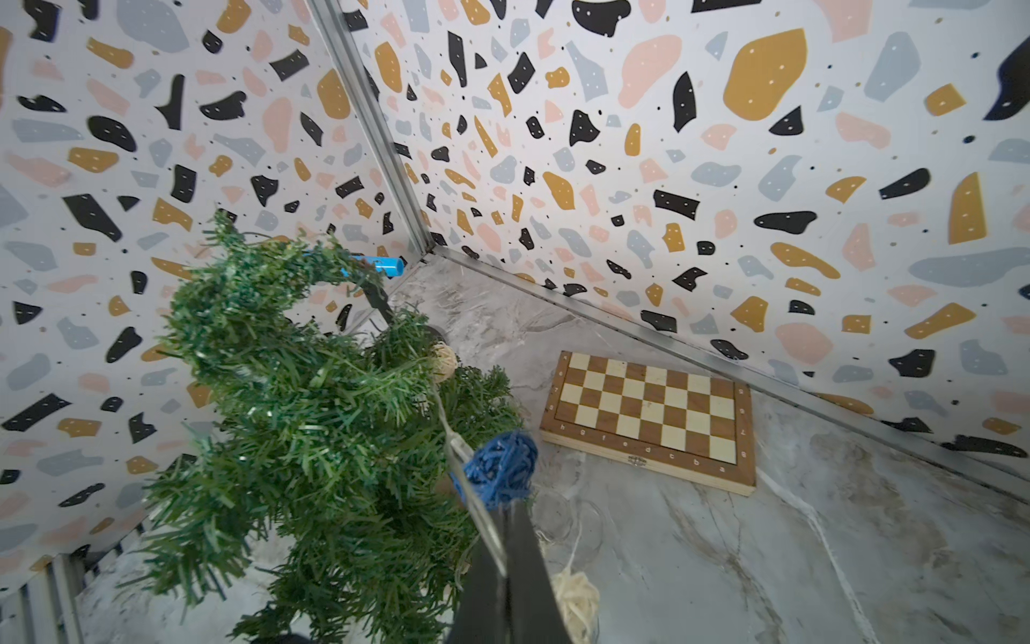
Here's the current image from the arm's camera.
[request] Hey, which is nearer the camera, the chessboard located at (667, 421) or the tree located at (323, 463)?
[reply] The tree
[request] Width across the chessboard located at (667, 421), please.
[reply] 0.125 meters
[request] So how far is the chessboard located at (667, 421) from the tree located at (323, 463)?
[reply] 0.387 meters
